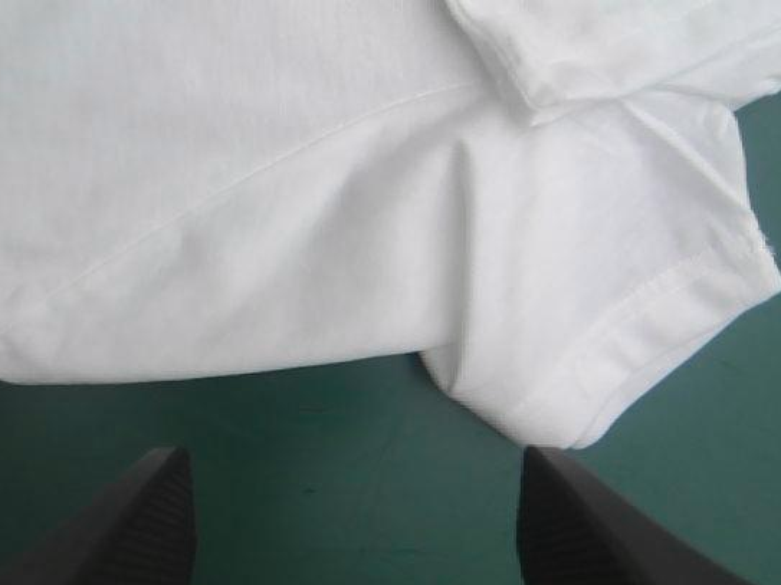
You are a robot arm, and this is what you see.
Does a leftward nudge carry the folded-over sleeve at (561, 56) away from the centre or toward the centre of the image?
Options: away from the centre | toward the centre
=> toward the centre
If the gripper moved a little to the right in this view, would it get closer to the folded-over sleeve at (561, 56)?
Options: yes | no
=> yes
